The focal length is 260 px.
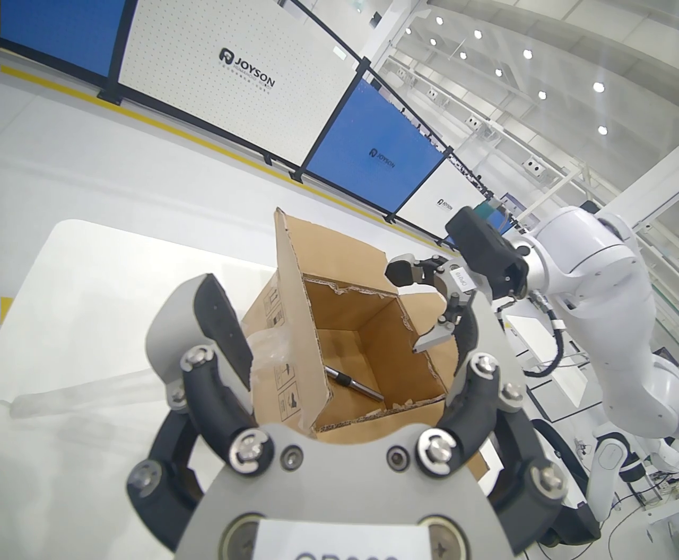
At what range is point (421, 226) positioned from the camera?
144.98 inches

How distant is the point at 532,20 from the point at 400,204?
21.407ft

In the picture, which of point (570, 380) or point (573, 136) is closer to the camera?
point (570, 380)

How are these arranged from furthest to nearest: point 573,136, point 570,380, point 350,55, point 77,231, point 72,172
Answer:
point 573,136 > point 350,55 > point 570,380 > point 72,172 > point 77,231

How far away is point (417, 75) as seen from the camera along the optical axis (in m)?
6.310

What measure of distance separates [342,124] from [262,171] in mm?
824

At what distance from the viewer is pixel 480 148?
6.789 meters

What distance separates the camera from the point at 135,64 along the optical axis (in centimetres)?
147.9

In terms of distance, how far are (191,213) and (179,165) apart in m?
0.453

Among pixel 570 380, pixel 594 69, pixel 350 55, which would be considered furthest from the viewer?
pixel 594 69

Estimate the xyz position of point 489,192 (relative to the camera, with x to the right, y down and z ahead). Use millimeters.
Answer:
(1989, -1221, 3449)

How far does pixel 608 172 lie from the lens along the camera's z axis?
533.0 cm

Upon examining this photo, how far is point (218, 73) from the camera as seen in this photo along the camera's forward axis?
168.2cm

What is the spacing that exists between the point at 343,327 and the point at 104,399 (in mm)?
432

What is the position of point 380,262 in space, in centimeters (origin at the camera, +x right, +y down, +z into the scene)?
(8.5, -4.2, 60.1)

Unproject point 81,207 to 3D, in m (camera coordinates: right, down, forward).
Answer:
(-1.135, -0.314, 1.021)

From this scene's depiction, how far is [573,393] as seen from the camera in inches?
51.25

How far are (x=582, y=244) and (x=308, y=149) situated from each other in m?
2.441

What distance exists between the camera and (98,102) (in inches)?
57.28

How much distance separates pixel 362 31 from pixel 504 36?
12.726 ft

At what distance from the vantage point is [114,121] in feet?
4.760

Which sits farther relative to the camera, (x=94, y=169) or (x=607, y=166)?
(x=607, y=166)

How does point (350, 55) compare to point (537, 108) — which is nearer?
point (350, 55)
